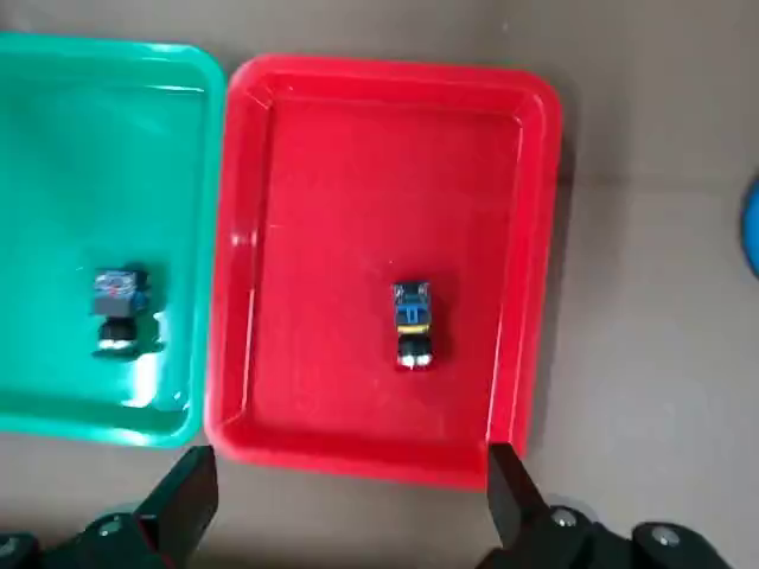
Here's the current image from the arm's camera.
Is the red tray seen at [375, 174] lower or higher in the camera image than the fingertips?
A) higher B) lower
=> A
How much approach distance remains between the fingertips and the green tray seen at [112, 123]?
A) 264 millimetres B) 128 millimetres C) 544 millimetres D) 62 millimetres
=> A
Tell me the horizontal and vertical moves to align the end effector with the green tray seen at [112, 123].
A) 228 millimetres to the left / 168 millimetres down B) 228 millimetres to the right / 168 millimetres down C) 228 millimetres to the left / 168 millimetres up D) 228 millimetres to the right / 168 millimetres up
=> C
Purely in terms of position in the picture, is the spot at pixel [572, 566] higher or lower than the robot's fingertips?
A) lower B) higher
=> A
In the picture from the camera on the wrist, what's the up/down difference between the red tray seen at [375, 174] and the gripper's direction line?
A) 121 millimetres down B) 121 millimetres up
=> B
